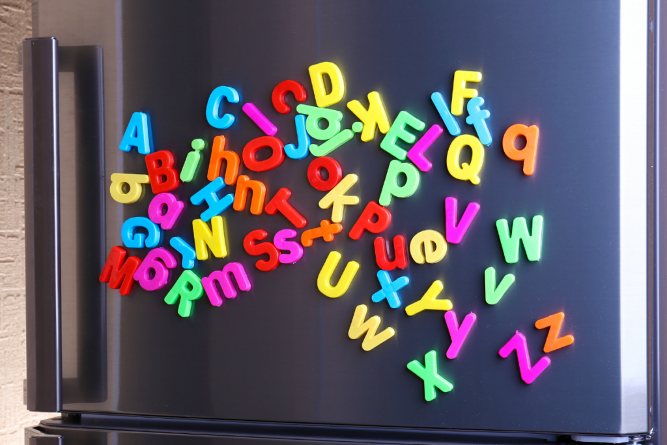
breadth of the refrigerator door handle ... 2.5 cm.
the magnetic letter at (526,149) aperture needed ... 2.4 cm.
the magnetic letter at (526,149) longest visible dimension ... 3.7 cm.
